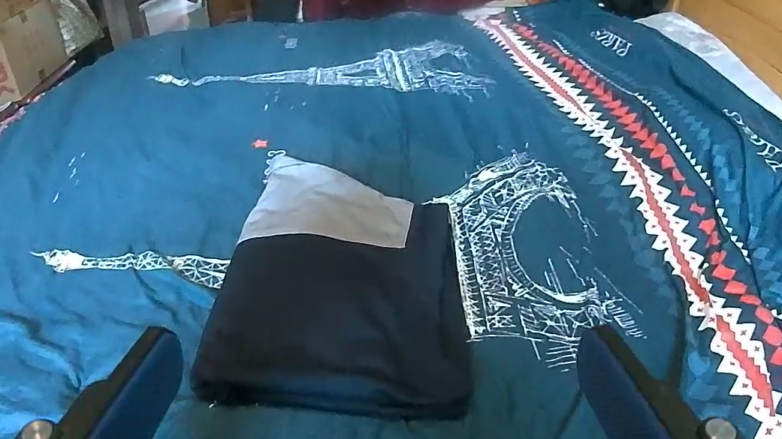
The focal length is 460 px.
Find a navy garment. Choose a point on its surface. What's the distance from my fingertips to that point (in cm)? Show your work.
Where the fingertips would meet: at (378, 332), depth ≈ 12.9 cm
Navy garment: at (317, 323), depth ≈ 43.3 cm
Forward = object depth - fingertip depth = 43.3 - 12.9 = 30.4 cm
Right of the fingertips ≈ -5.7 cm
Down from the fingertips ≈ 7.8 cm
Straight-line distance = √(forward² + right² + down²) = √(30.4² + (-5.7)² + 7.8²) = 31.9 cm
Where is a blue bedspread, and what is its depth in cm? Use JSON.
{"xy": [609, 181], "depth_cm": 61.1}
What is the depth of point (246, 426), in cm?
36.7
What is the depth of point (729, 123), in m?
0.567
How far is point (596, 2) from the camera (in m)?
1.262
